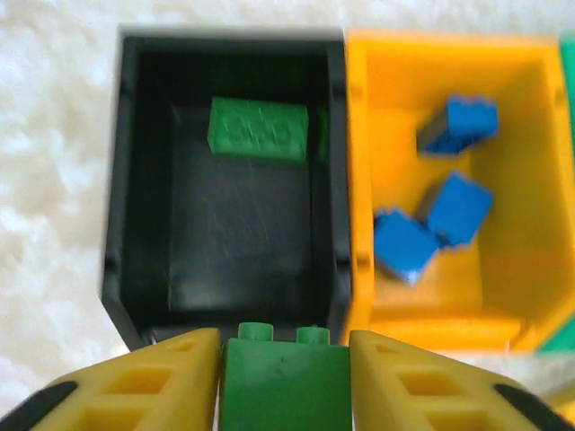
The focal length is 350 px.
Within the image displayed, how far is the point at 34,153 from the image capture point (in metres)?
0.253

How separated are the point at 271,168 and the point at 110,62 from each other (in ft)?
0.488

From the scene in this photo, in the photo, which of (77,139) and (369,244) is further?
(77,139)

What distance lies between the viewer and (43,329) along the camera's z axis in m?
0.236

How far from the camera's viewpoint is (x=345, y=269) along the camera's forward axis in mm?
171

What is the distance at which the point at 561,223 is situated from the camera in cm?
18.4

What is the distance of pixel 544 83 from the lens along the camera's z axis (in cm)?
19.3

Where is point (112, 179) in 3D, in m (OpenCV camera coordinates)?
(-0.083, -0.019, 0.174)

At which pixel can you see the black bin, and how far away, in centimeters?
(135,180), 18.6 centimeters

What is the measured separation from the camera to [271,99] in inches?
9.39

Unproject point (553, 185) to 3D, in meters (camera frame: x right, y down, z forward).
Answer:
(0.147, -0.018, 0.188)

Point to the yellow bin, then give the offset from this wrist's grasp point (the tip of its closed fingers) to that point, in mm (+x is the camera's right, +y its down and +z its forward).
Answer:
(359, 180), offset (38, -54, 83)

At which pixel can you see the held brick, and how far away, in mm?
(286, 395), 81 mm

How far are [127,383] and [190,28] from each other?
27.4 cm

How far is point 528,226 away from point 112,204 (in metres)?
0.231

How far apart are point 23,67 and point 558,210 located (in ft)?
1.200

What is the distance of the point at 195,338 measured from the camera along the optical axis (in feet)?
0.271

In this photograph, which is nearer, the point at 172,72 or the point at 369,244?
the point at 369,244

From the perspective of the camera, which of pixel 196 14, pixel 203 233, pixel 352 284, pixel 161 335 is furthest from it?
pixel 196 14

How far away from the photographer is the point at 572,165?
183 millimetres
